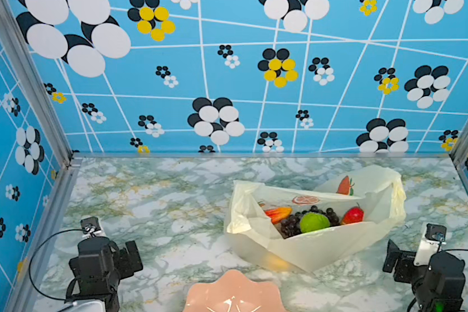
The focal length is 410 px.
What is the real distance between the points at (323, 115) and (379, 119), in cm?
16.0
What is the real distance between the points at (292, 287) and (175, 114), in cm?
57.4
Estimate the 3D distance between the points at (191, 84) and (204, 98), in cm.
5.4
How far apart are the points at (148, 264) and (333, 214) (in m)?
0.486
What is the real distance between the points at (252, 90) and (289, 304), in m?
0.564
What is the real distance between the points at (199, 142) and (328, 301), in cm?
59.1
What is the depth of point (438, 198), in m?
1.128
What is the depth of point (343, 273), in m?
0.985
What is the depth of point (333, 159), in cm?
122.5
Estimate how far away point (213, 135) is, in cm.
122.4
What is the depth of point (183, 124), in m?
1.193
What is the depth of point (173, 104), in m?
1.134
